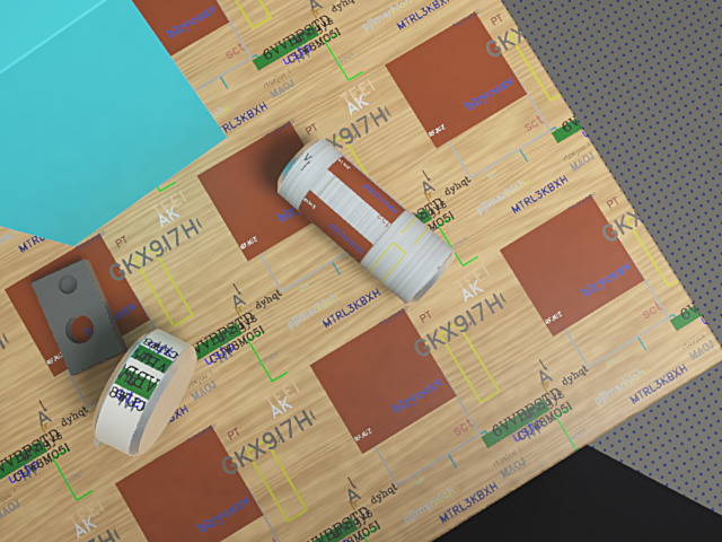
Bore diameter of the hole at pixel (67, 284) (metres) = 0.014
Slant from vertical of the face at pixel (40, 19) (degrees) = 90
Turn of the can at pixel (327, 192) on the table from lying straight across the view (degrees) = 41
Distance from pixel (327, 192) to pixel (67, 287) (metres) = 0.216
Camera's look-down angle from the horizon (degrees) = 86
